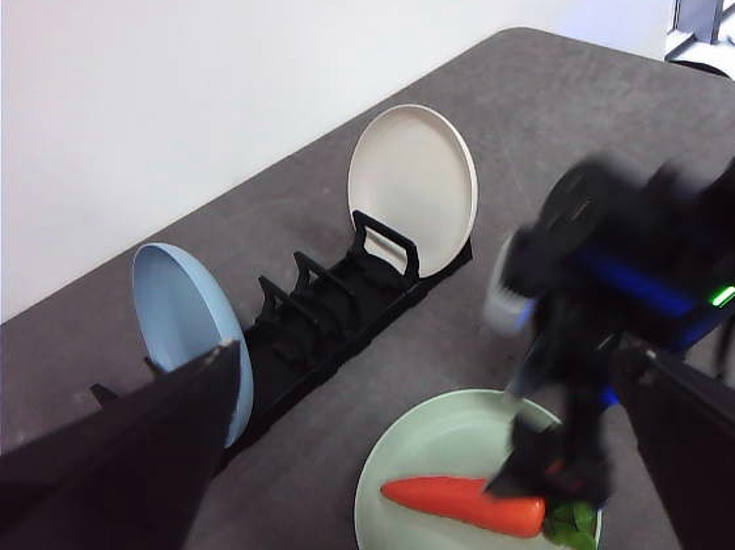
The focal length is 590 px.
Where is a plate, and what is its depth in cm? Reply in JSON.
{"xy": [421, 447], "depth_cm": 54.9}
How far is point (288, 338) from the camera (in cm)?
65.6
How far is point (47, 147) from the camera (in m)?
0.724
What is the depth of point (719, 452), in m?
0.094
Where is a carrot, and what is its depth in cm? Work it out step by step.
Pixel: (457, 506)
Opposite edges: (395, 479), (542, 520)
Span in the image = sqrt((542 - 395)**2 + (520 - 479)**2) = 153 px
Physical span ~ 13.0 cm
Distance = focal length * physical span / span in the image = 590 * 13.0 / 153 = 50.1 cm
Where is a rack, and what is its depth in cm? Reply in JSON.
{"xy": [339, 301], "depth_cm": 68.8}
